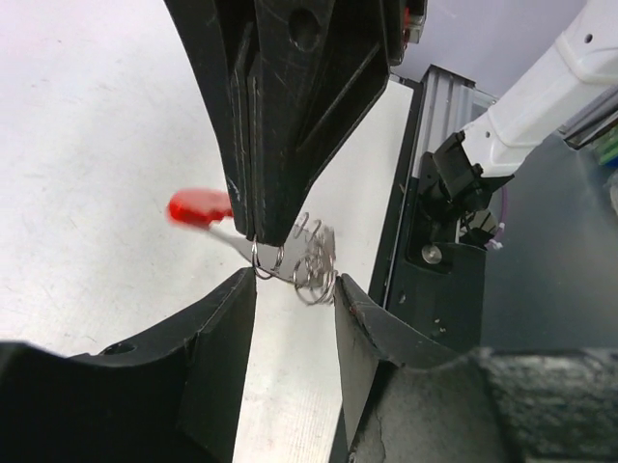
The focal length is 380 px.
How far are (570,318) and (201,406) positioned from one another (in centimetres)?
62.6

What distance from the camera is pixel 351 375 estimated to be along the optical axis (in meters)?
0.105

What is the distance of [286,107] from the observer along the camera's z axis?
0.103m

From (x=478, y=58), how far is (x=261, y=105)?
0.700m

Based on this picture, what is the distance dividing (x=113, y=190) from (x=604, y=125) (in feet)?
2.616

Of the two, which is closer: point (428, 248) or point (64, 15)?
point (428, 248)

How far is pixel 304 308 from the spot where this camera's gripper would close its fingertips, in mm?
336

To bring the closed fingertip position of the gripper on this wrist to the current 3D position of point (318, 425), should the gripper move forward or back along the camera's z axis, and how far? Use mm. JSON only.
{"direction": "forward", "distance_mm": 277}

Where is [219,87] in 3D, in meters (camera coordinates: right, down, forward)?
(-0.026, -0.044, 0.112)

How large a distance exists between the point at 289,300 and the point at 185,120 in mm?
305

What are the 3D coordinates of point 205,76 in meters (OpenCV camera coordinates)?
(-0.030, -0.047, 0.112)

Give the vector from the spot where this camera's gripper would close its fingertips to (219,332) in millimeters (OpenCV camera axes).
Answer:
(-18, 8, -51)

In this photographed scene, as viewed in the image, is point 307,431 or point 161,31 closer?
point 307,431

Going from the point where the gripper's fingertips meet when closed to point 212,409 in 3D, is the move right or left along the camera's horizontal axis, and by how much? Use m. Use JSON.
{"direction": "left", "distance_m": 0.018}

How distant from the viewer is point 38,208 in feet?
1.509

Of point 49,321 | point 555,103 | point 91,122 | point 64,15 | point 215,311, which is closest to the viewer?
point 215,311

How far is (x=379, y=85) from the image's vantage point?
5.10 inches

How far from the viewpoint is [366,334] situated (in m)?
0.086

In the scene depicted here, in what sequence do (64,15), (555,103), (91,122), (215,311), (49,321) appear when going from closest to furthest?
(215,311), (555,103), (49,321), (91,122), (64,15)

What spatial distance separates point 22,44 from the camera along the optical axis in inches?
21.70

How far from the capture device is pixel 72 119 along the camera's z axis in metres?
0.519

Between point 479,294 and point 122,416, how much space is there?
55.4cm

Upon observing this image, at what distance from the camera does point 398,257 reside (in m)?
0.534

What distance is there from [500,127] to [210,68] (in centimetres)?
36.6

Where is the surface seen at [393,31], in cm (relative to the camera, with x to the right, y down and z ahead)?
(2.6, -6.2, 11.4)

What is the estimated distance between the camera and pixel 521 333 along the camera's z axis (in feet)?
1.721

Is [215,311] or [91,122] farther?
[91,122]
